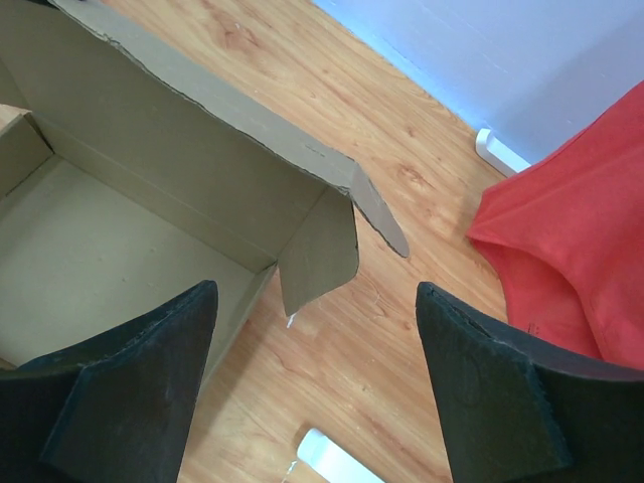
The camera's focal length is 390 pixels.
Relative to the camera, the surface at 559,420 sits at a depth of 2.5 in.
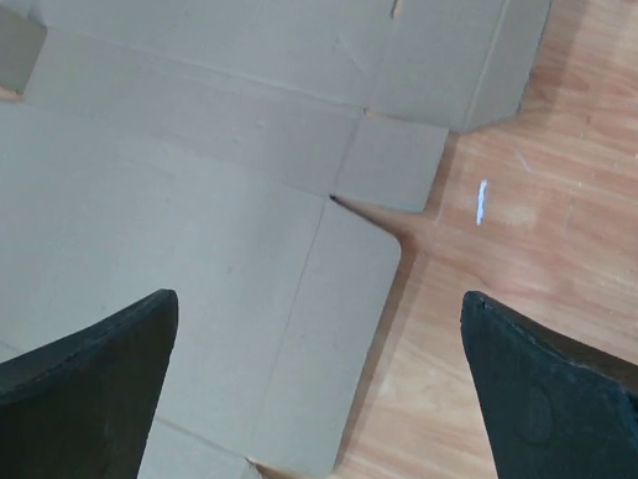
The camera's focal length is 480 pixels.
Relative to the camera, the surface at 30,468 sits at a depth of 3.0 in.
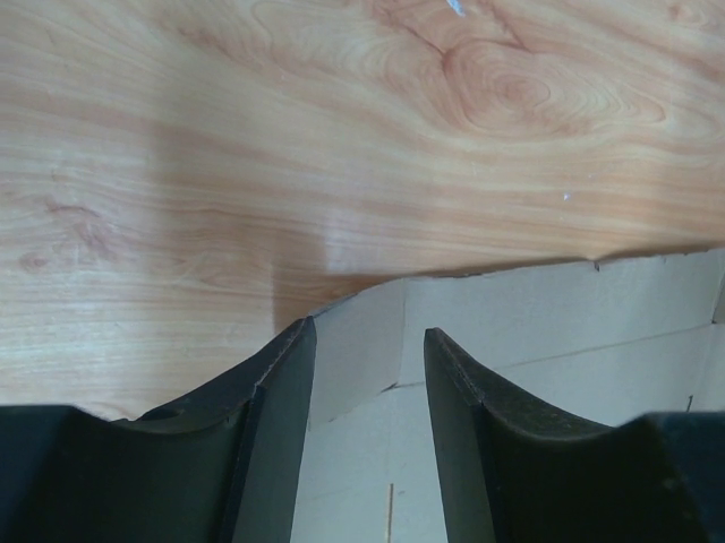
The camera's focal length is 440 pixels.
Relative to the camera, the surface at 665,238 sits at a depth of 11.1 in.
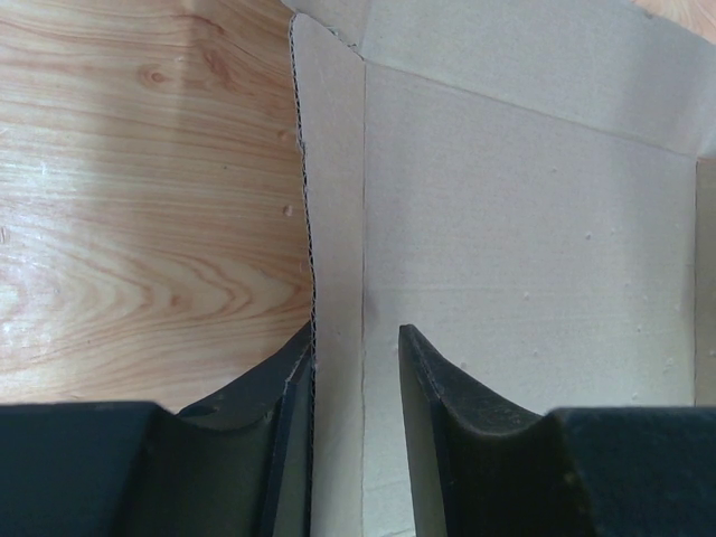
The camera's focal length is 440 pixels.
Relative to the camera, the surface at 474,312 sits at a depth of 8.2 in.
